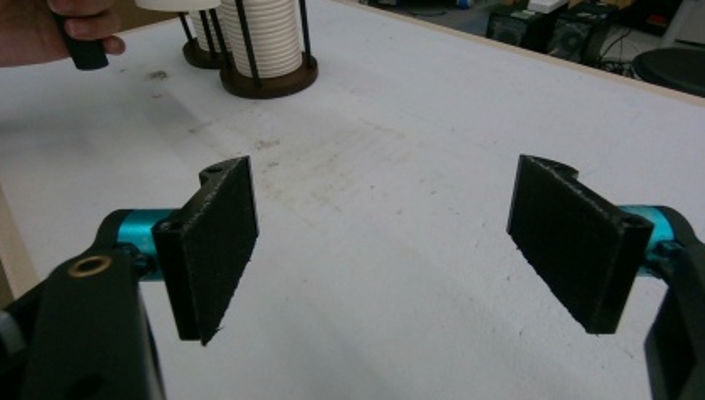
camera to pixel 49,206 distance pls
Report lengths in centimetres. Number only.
26.7
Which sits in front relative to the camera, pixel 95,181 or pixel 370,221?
pixel 370,221
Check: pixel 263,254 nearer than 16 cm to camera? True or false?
False.
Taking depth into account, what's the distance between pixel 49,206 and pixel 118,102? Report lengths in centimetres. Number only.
15.8
